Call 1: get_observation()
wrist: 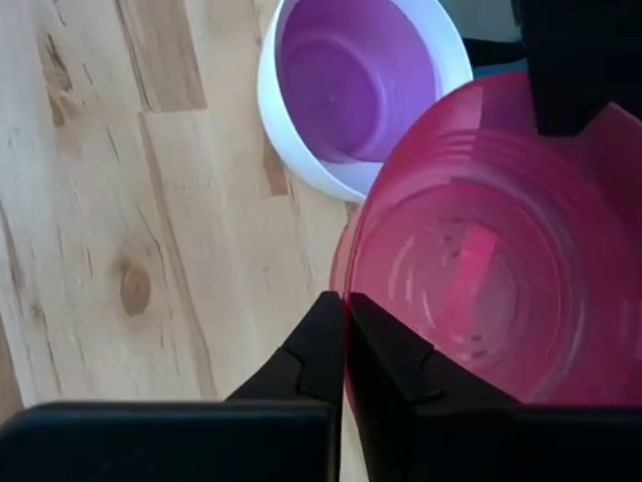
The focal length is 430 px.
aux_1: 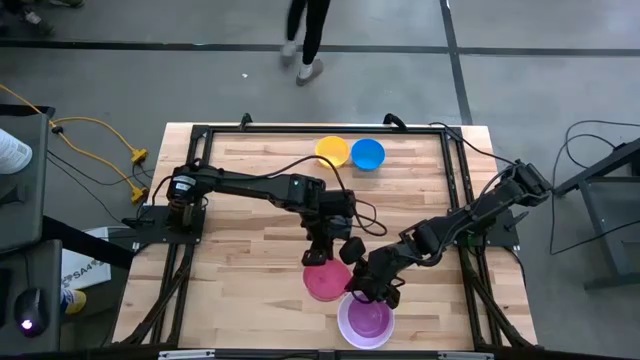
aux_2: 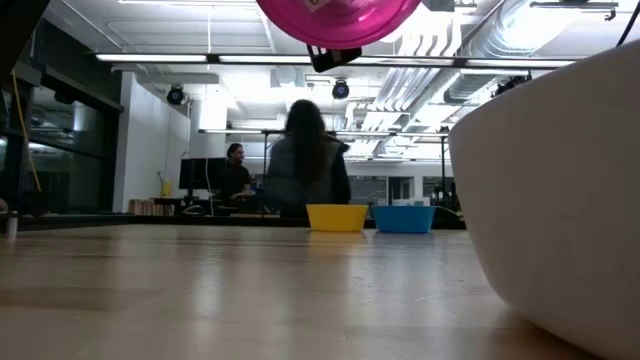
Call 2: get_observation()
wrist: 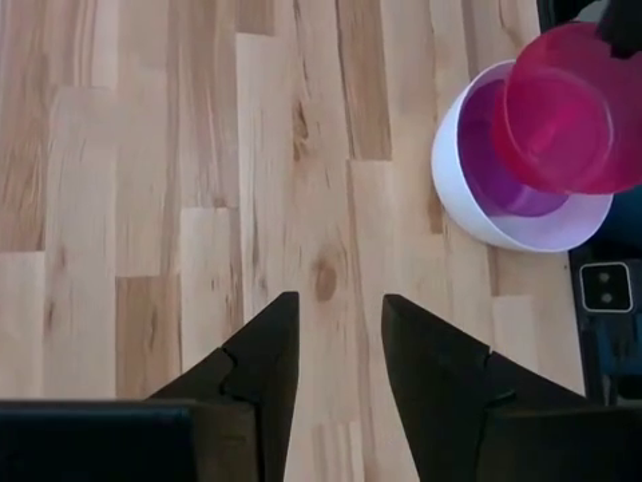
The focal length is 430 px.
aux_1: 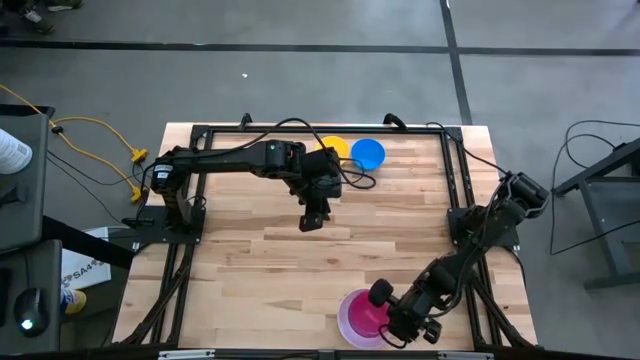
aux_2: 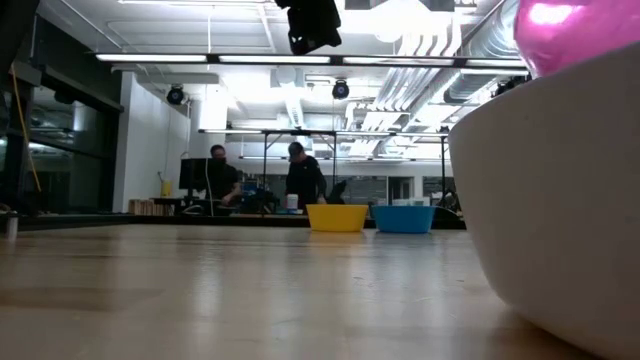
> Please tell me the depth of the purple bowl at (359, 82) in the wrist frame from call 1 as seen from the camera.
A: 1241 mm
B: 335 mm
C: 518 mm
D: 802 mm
B
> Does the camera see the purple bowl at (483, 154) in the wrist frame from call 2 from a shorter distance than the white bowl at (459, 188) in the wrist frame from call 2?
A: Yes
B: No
B
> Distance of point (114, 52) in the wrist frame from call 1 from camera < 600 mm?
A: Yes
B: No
A
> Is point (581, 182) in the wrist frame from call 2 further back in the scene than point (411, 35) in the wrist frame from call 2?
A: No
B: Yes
A
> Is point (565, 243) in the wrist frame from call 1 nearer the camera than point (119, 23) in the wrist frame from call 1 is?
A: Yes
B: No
A
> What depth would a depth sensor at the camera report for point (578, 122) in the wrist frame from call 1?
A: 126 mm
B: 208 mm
A
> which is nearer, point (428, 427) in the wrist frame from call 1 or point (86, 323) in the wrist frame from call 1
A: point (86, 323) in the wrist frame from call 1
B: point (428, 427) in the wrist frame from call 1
B
